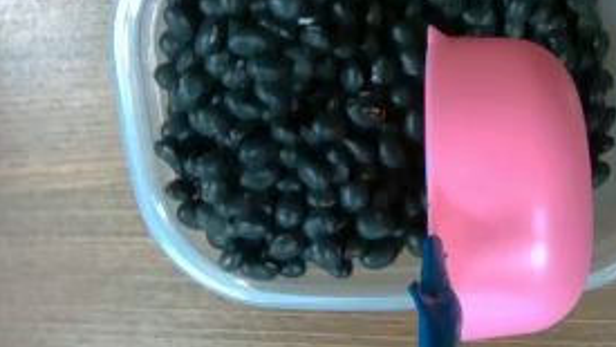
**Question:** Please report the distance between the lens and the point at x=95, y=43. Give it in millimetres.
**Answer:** Estimated at 294 millimetres.

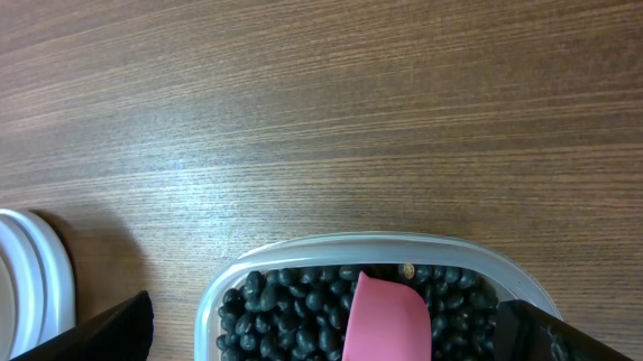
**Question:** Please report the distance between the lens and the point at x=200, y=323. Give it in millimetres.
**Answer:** Estimated at 178 millimetres.

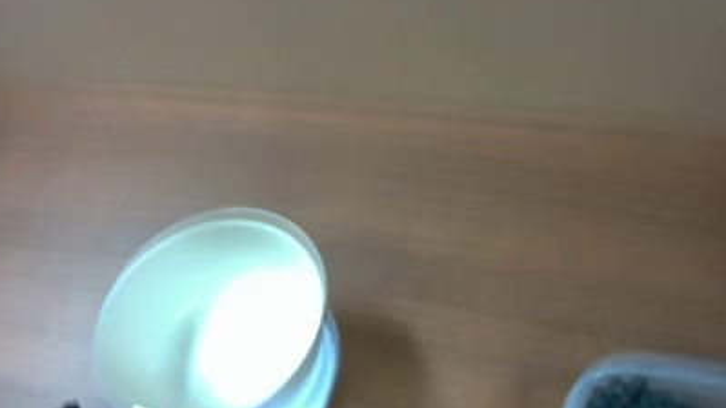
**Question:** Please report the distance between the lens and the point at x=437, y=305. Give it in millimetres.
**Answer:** Estimated at 507 millimetres.

